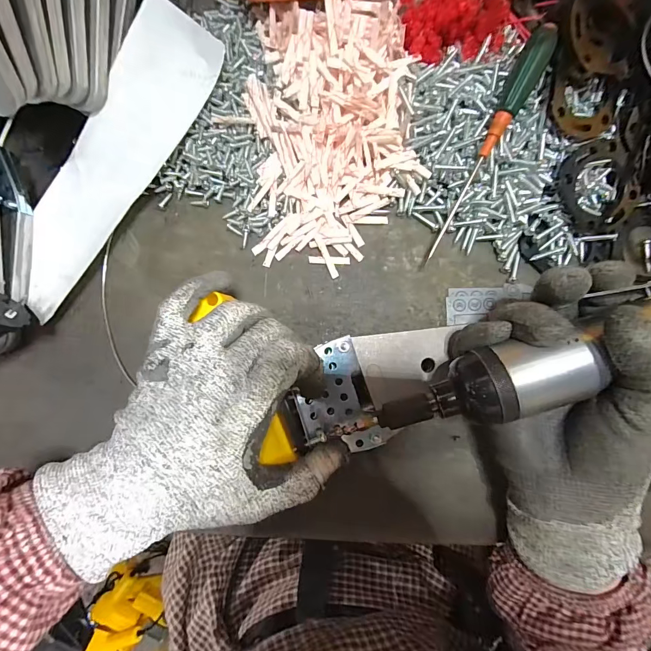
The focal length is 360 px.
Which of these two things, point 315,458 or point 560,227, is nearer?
point 315,458

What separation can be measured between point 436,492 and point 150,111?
33.0cm

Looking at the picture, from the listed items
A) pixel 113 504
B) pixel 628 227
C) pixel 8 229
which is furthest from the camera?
pixel 628 227

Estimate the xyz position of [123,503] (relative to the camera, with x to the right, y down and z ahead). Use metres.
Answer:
(-0.099, 0.087, 0.172)

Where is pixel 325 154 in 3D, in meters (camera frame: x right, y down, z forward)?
(-0.001, -0.117, 0.255)

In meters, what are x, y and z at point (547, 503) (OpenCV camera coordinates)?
(0.120, 0.097, 0.199)

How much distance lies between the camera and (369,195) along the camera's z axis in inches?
10.31

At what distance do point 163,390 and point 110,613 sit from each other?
42.82 inches

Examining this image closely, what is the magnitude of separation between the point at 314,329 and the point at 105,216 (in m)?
0.167

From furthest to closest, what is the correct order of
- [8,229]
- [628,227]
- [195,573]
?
[195,573]
[628,227]
[8,229]

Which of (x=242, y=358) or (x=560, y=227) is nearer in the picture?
(x=242, y=358)

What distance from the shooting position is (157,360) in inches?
7.40

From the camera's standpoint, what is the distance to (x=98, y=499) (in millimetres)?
171

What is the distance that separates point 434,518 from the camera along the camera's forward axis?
0.812 ft

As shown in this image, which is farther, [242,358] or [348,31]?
[348,31]

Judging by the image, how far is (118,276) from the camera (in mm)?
264

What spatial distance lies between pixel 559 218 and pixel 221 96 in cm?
24.7

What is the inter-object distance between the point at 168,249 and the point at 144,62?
0.403 ft

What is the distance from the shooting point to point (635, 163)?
0.829 feet

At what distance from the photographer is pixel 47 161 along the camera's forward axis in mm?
272

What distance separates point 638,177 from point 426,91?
15.2cm

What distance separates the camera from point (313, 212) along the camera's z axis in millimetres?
259

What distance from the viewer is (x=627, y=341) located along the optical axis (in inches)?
6.44
